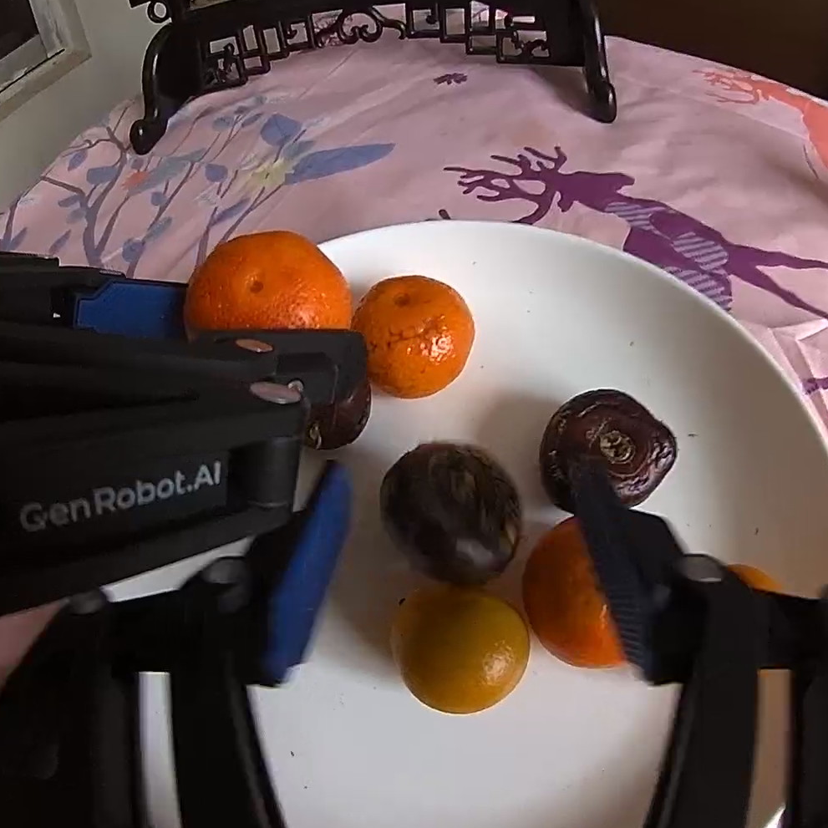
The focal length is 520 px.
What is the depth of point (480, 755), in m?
0.112
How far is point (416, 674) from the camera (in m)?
0.108
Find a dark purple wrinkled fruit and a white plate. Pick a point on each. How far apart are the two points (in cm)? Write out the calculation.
Dark purple wrinkled fruit: pixel (448, 502), depth: about 9.8 cm
White plate: pixel (369, 739), depth: about 11.5 cm
Offset across the image: about 8.8 cm
Depth offset = 11.5 - 9.8 = 1.7 cm
Total distance = sqrt(offset across the image^2 + depth offset^2) = sqrt(8.8^2 + 1.7^2) = 9.0 cm
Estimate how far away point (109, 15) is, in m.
0.819
